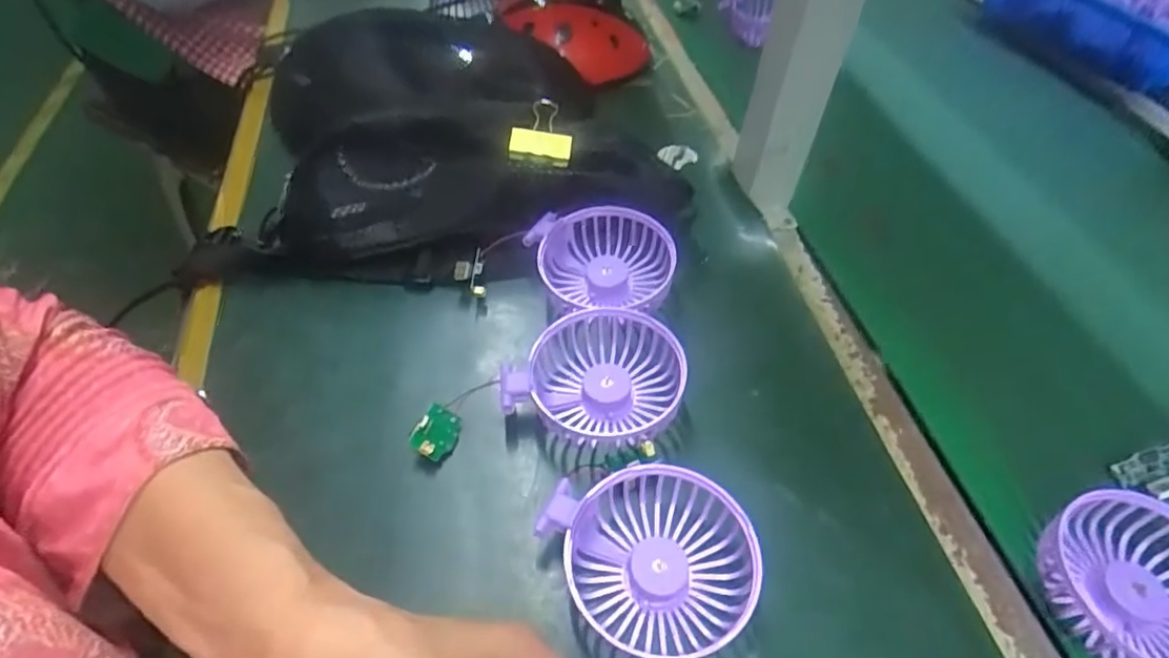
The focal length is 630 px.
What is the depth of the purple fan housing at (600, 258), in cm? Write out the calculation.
Edges: (523, 243), (675, 243)
Physical span ≈ 10.4 cm
Span in the image = 675 - 523 = 152 px
Distance = focal length · physical span / span in the image = 630 · 10.4 / 152 = 43.1 cm
